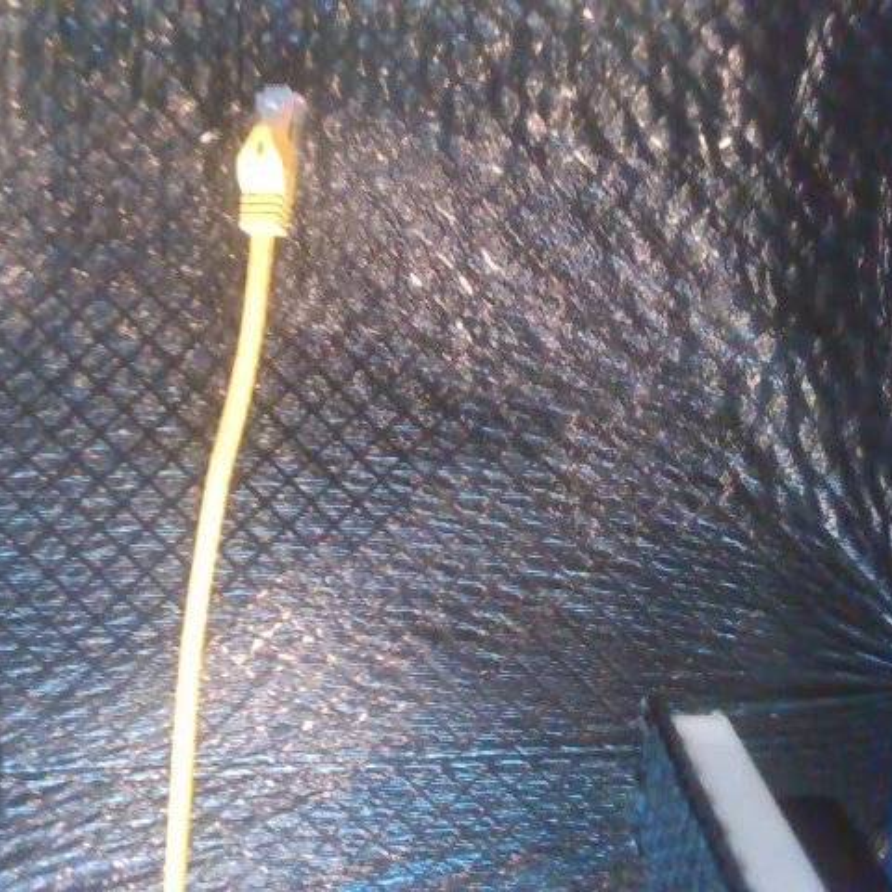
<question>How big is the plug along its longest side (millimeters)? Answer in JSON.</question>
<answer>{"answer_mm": 39}</answer>
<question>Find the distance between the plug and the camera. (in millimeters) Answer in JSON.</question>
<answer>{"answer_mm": 286}</answer>
